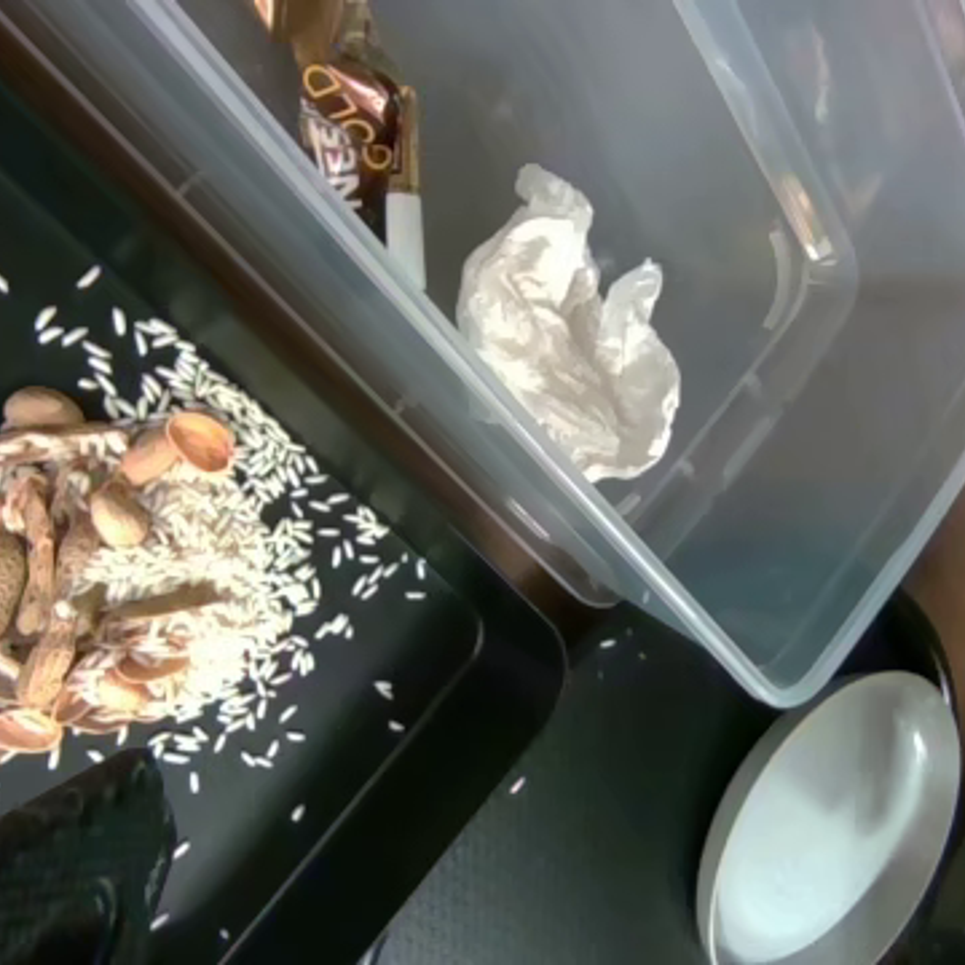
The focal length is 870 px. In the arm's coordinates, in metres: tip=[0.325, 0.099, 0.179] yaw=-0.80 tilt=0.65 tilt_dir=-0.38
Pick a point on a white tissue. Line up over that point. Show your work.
White tissue: pixel (572, 347)
Where the gripper would land: (220, 489)
Offset right in the image ≈ 0.091 m
Offset up in the image ≈ 0.039 m
Image right, in the arm's axes = (cos(yaw), sin(yaw)) = (cos(-0.80), sin(-0.80)) = (0.697, -0.717)
Image up, in the arm's axes = (-sin(yaw), cos(yaw)) = (0.717, 0.697)
Move = offset right × image right + offset up × image up = 0.091 × (0.697, -0.717) + 0.039 × (0.717, 0.697) = (0.091, -0.038) m
Goal = tip + move = (0.325, 0.099) + (0.091, -0.038) = (0.416, 0.061) m
Distance to move = √(0.091² + (-0.038)²) = 0.099 m
Lined up to begin with (within 0.02 m)? 0.099 ≥ 0.02, so no
